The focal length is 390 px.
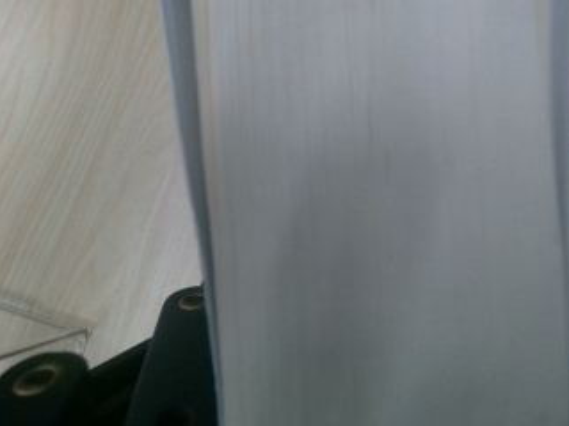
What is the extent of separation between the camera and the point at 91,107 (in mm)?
316

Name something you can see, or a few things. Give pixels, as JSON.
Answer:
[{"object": "white page block", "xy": [384, 220]}]

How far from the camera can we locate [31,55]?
1.058ft

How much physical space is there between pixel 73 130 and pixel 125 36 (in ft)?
0.298

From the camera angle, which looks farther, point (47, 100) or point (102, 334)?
point (47, 100)

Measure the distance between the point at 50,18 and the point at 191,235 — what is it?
8.78 inches

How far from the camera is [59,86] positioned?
12.55 inches

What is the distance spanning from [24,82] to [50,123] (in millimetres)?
43

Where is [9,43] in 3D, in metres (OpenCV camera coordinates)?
(-0.230, -0.142, 0.324)

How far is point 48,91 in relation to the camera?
1.044 ft

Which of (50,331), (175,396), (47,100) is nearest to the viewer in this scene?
(175,396)

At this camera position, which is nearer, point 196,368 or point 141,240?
point 196,368

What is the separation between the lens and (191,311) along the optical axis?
8.3cm

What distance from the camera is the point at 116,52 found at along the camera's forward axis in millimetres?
324

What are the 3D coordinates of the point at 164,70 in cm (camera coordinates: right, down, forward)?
(-10.0, -11.9, 32.2)

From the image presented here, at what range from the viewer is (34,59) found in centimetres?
32.2

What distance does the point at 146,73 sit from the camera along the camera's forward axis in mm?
321
